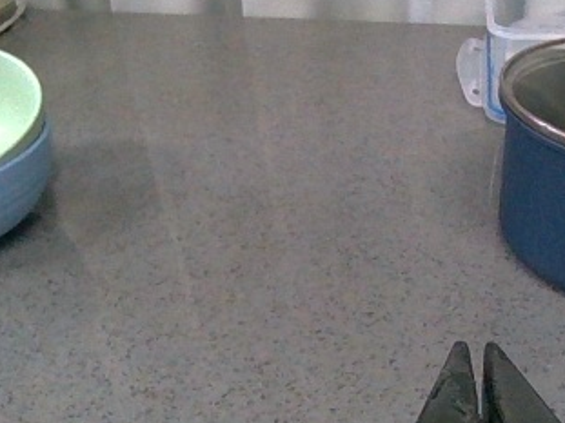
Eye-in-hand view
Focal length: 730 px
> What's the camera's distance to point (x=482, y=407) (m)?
0.084 m.
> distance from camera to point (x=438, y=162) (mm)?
473 mm.
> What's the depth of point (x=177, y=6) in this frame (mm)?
799 mm.
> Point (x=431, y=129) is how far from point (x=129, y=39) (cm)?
35.4 cm.
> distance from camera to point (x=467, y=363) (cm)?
9.1 cm.
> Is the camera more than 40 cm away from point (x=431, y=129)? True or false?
True.
